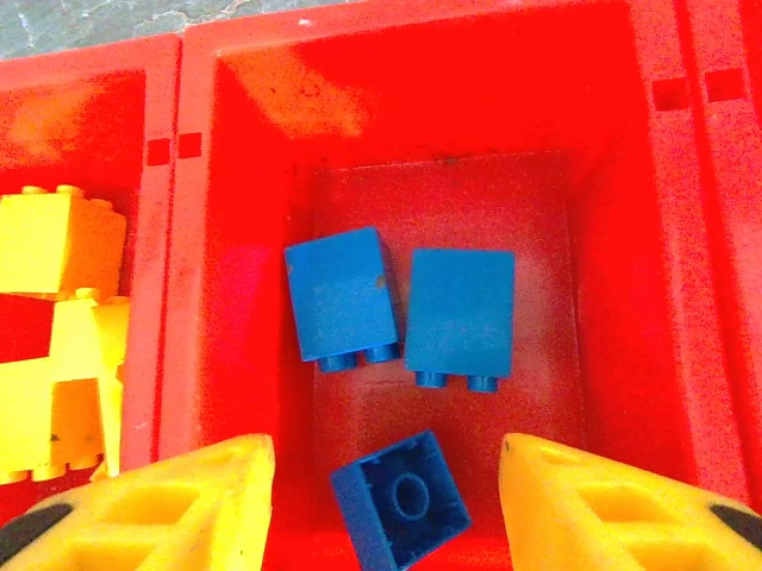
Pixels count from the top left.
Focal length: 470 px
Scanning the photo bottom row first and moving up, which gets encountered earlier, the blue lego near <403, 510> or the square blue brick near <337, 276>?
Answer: the blue lego
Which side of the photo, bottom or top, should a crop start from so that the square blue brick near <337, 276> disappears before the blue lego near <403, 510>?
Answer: top
